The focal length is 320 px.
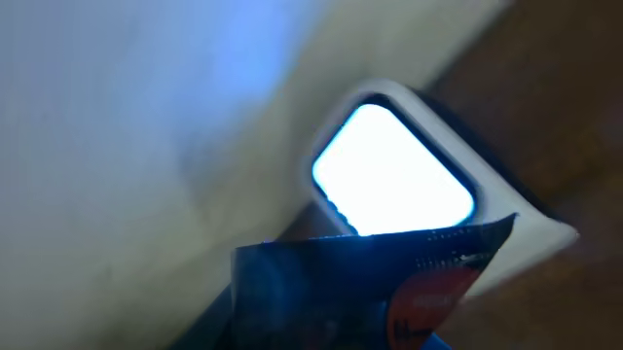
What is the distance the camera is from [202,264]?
0.377 meters

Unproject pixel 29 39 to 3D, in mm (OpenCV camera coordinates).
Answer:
(-114, -55, 128)

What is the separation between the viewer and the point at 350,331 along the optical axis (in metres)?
0.061

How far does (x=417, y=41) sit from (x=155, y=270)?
0.334m

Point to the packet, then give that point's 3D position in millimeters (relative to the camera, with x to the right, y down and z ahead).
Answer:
(362,290), at (10, 22, 59)

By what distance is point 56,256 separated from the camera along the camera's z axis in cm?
25.3

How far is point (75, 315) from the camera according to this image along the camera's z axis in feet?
1.168

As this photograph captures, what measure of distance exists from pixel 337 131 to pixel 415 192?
5.6cm

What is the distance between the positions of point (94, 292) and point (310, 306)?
363 millimetres

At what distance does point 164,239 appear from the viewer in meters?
0.297

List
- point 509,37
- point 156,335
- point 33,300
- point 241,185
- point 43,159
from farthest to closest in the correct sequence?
point 156,335
point 33,300
point 241,185
point 509,37
point 43,159

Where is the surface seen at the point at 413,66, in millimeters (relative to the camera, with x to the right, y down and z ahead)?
(75, -78, 227)

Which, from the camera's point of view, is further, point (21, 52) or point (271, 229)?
point (271, 229)

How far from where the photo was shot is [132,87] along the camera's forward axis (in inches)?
6.36

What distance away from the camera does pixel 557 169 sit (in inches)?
6.84

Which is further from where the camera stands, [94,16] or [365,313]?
[94,16]

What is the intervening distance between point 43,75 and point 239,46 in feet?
0.294

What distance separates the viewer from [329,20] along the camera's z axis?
0.173 m
